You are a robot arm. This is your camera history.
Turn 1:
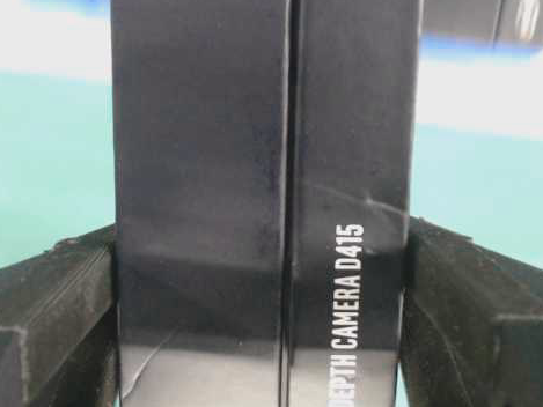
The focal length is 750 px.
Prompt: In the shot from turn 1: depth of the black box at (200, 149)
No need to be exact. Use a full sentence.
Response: The camera's distance to the black box at (200, 149) comes out to 11 centimetres.

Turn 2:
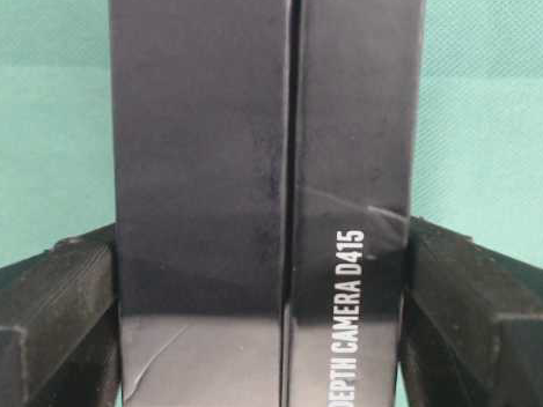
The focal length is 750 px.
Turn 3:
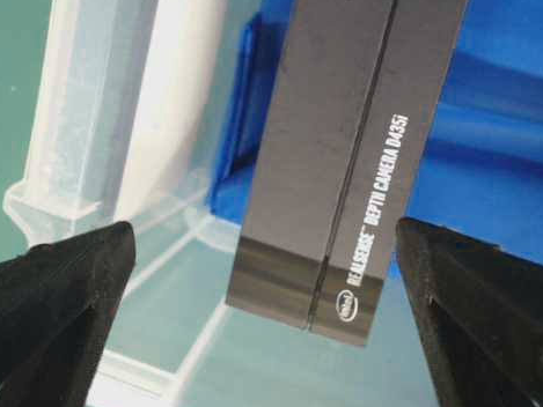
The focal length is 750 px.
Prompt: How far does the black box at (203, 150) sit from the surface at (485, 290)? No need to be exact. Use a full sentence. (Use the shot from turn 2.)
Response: Taking depth into account, the surface at (485, 290) and the black box at (203, 150) are 5 centimetres apart.

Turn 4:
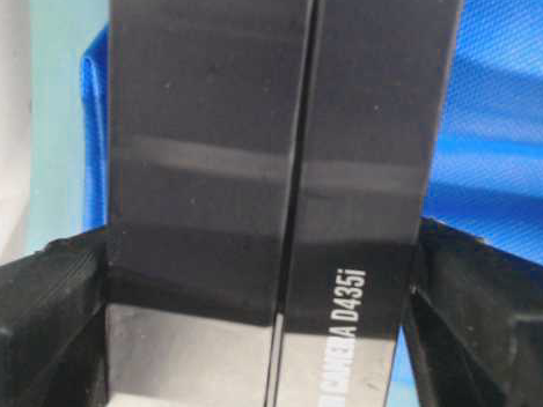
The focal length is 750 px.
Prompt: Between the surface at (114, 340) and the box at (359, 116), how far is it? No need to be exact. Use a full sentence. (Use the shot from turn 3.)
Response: In the real scene, the box at (359, 116) and the surface at (114, 340) are separated by 11 centimetres, point to point.

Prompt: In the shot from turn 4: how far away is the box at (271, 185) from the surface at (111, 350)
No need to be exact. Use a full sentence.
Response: As the crow flies, the surface at (111, 350) to the box at (271, 185) is 4 centimetres.

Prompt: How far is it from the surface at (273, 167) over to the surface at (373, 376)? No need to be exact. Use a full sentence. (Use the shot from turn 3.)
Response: Taking depth into account, the surface at (273, 167) and the surface at (373, 376) are 9 centimetres apart.

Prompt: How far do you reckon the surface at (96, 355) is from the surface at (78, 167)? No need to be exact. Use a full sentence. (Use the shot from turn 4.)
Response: In the real scene, the surface at (96, 355) and the surface at (78, 167) are separated by 8 centimetres, point to point.

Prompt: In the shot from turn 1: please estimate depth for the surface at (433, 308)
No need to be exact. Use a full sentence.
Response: Relative to the camera, the surface at (433, 308) sits at a depth of 12 centimetres.

